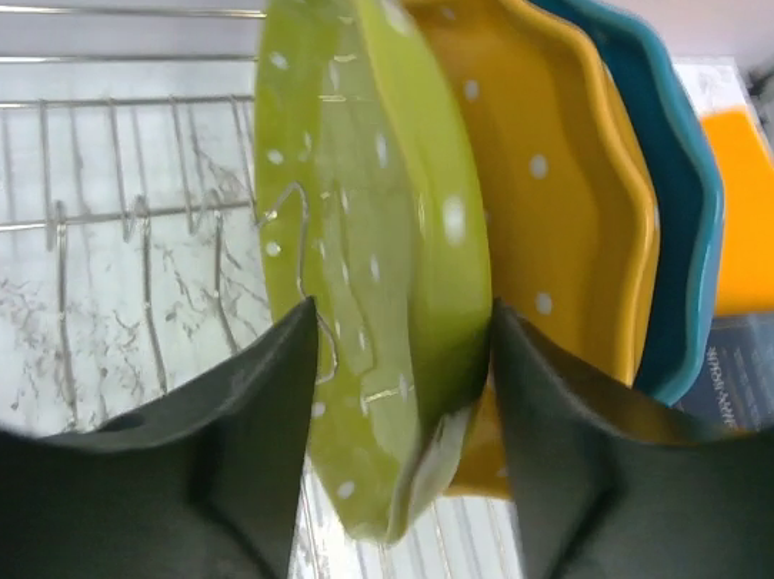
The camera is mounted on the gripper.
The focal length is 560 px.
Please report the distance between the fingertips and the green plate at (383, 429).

2.3 inches.

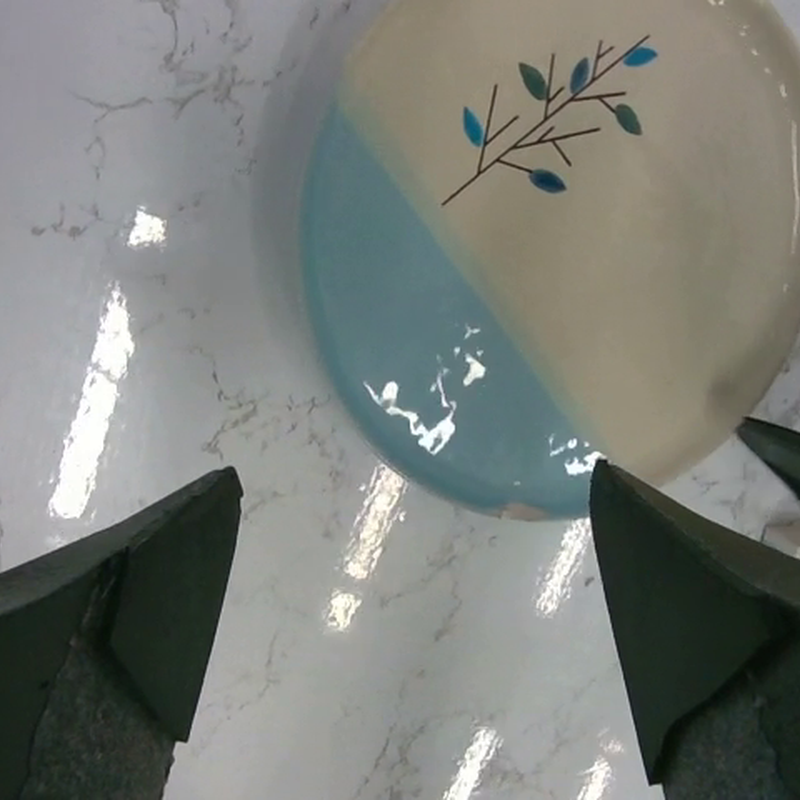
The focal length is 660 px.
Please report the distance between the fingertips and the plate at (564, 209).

5.4 inches.

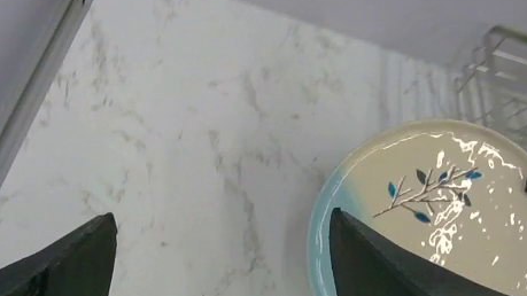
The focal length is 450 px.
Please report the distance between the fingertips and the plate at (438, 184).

10.6 inches.

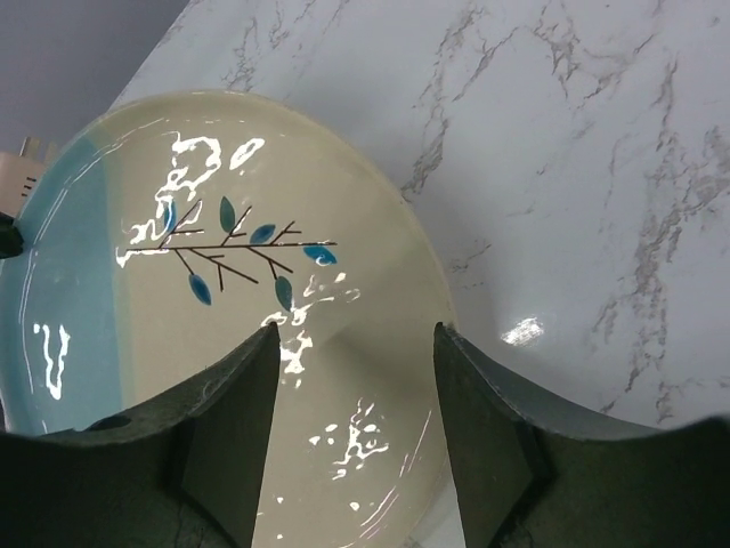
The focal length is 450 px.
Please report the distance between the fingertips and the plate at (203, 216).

3.2 inches.

